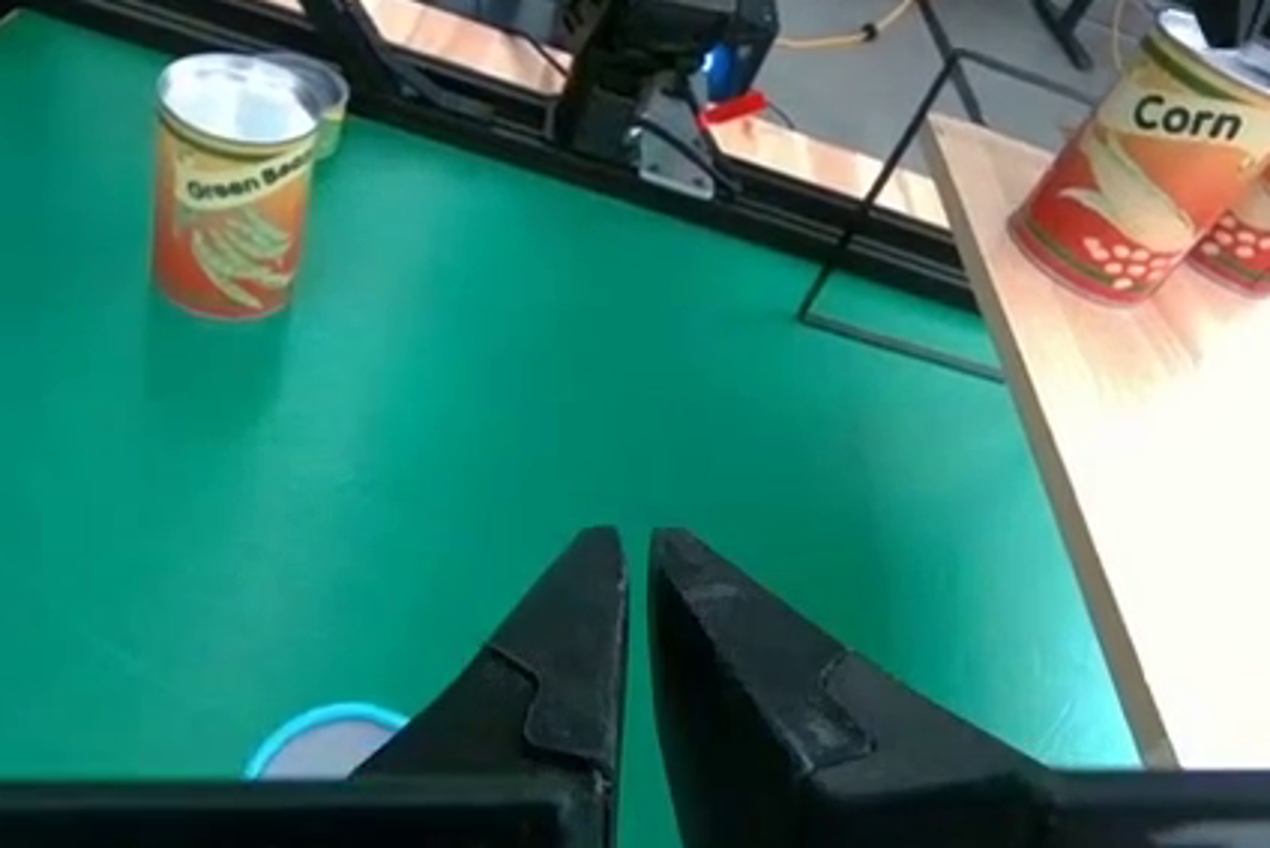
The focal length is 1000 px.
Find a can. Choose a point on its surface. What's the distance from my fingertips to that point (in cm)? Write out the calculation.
Where the fingertips would meet: pixel (669, 590), depth ~ 10.9 cm
Can: pixel (1205, 106), depth ~ 36.6 cm
Ahead = object depth - fingertip depth = 36.6 - 10.9 = 25.7 cm
Right of the fingertips ~ 22.5 cm
Down from the fingertips ~ -13.5 cm
Total distance = sqrt(ahead**2 + right**2 + down**2) = sqrt(25.7**2 + 22.5**2 + (-13.5)**2) = 36.7 cm
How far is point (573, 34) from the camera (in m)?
0.585
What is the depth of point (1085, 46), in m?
3.713
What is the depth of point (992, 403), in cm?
60.4
